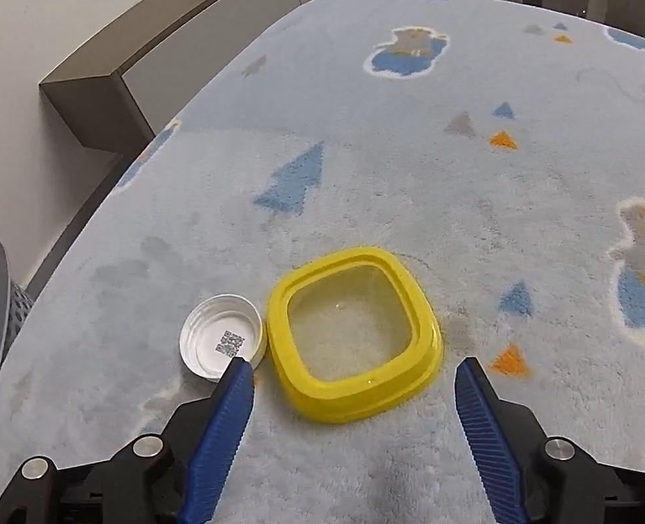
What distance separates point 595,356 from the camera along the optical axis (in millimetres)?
141

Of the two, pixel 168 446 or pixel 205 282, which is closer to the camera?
pixel 168 446

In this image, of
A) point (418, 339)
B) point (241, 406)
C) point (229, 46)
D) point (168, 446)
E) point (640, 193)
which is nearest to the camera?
point (168, 446)

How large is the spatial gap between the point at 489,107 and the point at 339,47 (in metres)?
0.141

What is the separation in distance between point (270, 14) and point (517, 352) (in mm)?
914

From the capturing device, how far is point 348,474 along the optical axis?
0.464ft

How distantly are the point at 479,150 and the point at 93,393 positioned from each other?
0.251m

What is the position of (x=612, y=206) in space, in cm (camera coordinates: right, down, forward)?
(15.5, -3.2, 17.7)

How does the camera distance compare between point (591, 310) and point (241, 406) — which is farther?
point (591, 310)

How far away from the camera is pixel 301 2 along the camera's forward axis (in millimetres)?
879

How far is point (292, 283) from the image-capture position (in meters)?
0.173

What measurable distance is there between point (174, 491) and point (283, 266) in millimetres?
139

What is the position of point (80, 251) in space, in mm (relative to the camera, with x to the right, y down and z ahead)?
(-164, -8, 241)

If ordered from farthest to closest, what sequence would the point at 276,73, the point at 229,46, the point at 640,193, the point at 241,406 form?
the point at 229,46 > the point at 276,73 > the point at 640,193 > the point at 241,406

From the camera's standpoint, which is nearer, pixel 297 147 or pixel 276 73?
pixel 297 147

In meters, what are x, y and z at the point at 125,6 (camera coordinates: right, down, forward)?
(-0.490, -0.617, 0.760)

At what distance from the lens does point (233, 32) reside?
0.733 metres

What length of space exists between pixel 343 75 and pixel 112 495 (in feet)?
0.952

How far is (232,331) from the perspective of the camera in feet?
0.599

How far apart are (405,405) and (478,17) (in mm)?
340

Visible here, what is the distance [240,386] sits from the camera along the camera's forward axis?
0.347 feet

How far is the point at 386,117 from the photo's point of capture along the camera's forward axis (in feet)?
0.799

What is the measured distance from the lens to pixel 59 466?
162 millimetres
